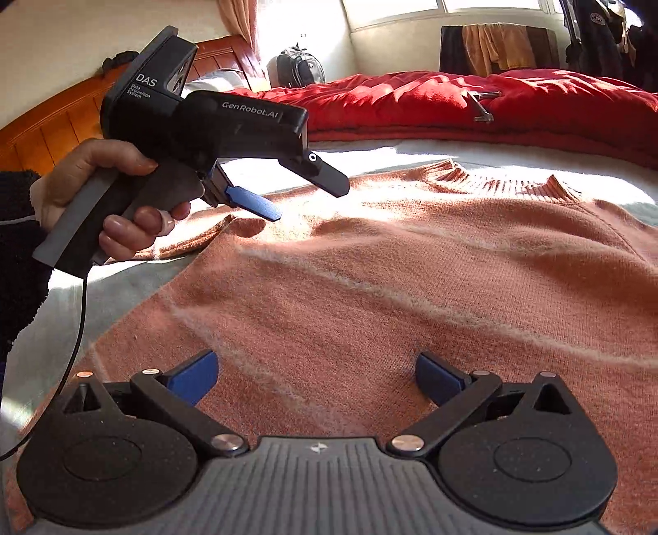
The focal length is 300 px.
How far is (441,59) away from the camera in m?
1.20

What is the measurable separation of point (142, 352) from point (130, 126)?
0.542ft

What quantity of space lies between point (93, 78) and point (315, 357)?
4.572 ft

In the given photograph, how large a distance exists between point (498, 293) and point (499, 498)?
155 mm

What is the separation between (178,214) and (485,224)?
244 mm

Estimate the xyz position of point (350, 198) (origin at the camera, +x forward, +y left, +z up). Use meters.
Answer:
(0.341, -0.037, 0.096)

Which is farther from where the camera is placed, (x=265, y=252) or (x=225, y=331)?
(x=265, y=252)

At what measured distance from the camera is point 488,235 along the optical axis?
0.723 ft

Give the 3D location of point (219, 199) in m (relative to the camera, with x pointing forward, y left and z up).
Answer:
(0.247, 0.084, 0.071)

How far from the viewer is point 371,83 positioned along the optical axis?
0.69 meters

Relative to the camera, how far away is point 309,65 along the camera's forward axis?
1.49 m

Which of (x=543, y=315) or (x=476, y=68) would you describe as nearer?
(x=543, y=315)

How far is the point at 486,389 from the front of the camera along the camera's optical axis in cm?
7.4

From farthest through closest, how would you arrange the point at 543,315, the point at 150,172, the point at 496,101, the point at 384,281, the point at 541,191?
the point at 496,101 → the point at 541,191 → the point at 384,281 → the point at 150,172 → the point at 543,315

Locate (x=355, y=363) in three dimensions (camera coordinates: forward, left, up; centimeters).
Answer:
(15.7, -2.0, -4.2)

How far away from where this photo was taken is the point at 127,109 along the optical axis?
0.14m

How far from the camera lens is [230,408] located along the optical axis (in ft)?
0.50

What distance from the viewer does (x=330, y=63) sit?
1.84m

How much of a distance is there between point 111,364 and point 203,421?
0.20 m

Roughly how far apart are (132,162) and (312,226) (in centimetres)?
18.3

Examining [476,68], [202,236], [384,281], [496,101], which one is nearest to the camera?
[384,281]

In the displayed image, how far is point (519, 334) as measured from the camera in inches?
5.33

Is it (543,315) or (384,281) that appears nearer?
(543,315)
